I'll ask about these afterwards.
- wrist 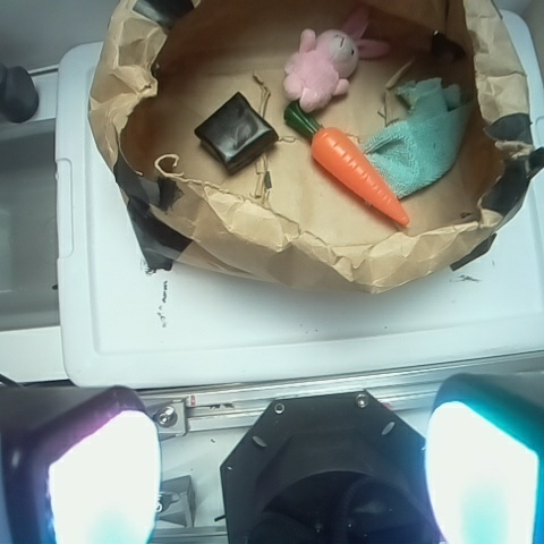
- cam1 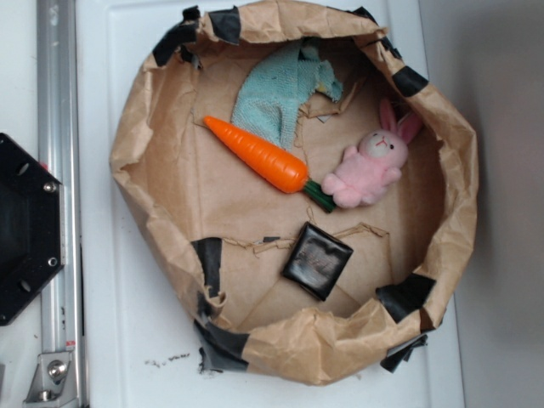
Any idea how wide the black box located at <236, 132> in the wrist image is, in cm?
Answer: around 4.6cm
